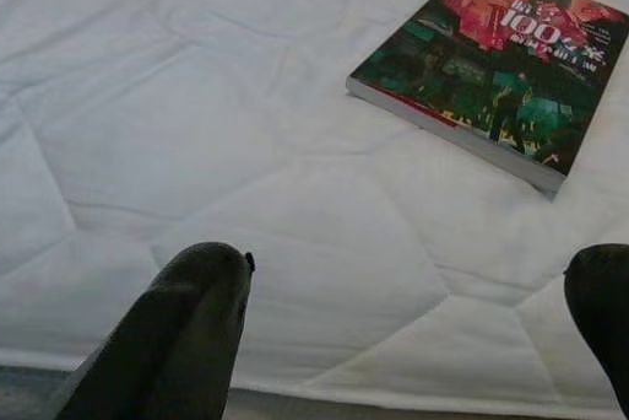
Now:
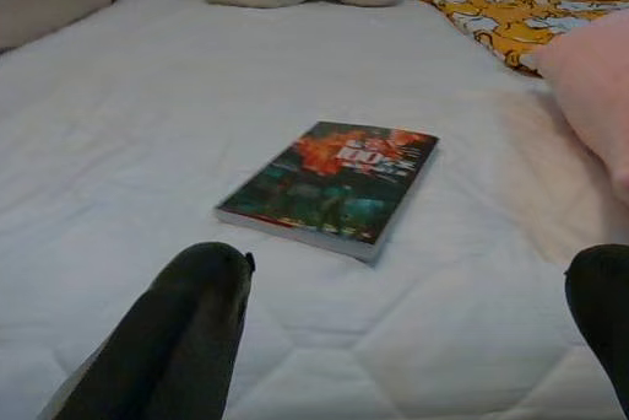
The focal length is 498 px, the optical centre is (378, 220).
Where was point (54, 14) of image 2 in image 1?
out of view
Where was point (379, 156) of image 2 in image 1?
[557, 33]
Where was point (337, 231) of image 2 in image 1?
[518, 145]
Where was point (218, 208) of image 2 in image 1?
[351, 75]
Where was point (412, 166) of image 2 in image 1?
[602, 57]
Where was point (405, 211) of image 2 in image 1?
[588, 124]
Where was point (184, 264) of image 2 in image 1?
on the gripper
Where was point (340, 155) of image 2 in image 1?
[505, 22]
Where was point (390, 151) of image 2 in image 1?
[571, 28]
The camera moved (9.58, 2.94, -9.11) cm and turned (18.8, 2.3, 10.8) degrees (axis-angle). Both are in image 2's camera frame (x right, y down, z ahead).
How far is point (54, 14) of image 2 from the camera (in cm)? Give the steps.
In image 1: out of view, so can't triangulate
Depth by eye ≈ 87.5 cm
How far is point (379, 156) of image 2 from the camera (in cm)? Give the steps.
In image 1: (557, 33)
Lens distortion: small
Corrected for the turn = (557, 33) rotated by (-18.8, -2.3, -10.8) degrees = (503, 179)
Disparity in x = 503 - 379 = 124 px
Pixels from centre = 503 - 378 = 125 px
Depth = (focal length * move right - pixels from centre * move ahead) / disparity = (498 * 9.58 - 125 * (-9.11)) / 124 = (4770.84 - (-1138.75)) / 124 = 5909.59 / 124 = 47.7 cm
